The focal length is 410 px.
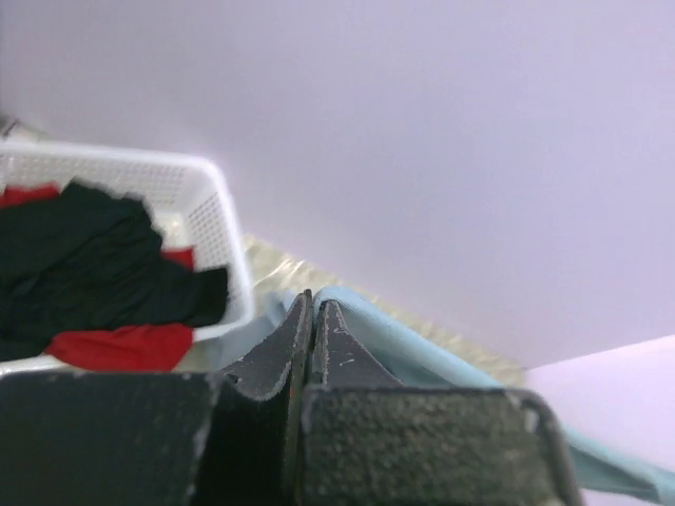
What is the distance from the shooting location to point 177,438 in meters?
0.03

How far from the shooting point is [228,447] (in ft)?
0.14

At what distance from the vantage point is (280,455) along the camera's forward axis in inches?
2.26

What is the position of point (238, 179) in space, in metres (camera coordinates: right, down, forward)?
(-0.149, -0.116, 0.632)

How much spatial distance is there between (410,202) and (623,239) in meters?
0.33

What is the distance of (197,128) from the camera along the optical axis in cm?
56.3

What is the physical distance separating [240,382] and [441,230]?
2.042 feet

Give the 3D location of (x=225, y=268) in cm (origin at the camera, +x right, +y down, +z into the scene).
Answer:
(-15.8, 1.8, 58.7)

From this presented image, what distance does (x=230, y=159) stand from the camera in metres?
0.60

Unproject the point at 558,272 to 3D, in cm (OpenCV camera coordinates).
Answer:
(38.6, 2.9, 71.1)

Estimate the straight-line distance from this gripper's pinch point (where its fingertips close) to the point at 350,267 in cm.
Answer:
63.5

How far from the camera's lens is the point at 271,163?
0.60 metres

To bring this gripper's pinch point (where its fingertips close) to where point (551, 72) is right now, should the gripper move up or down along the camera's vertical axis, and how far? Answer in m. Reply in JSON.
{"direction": "up", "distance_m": 0.213}

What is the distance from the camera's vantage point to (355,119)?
1.696 feet

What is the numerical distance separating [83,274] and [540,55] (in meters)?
0.57

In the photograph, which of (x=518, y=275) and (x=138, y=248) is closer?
(x=138, y=248)

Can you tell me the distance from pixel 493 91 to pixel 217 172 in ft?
1.29

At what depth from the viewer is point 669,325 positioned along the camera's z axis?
800 millimetres

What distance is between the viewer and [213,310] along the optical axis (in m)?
0.57

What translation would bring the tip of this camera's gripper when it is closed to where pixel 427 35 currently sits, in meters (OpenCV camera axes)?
(0.100, -0.245, 0.273)

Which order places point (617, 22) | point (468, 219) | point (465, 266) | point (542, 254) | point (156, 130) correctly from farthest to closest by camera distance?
point (465, 266)
point (542, 254)
point (468, 219)
point (156, 130)
point (617, 22)

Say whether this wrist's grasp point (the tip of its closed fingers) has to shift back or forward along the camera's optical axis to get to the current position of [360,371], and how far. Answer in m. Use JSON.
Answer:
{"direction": "back", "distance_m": 0.068}

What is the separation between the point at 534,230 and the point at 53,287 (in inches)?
25.92

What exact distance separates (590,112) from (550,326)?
1.747ft

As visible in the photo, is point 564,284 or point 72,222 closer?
point 72,222

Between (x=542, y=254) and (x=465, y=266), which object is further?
(x=465, y=266)

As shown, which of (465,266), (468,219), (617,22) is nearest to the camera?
(617,22)
